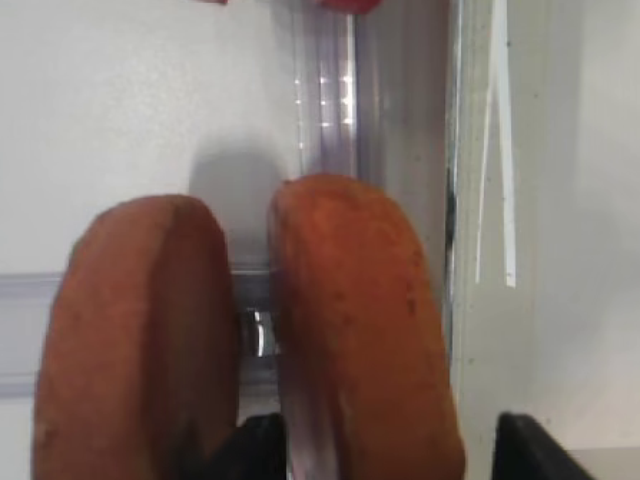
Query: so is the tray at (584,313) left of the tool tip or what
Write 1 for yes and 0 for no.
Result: 0
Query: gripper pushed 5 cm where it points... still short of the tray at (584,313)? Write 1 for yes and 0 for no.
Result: 1
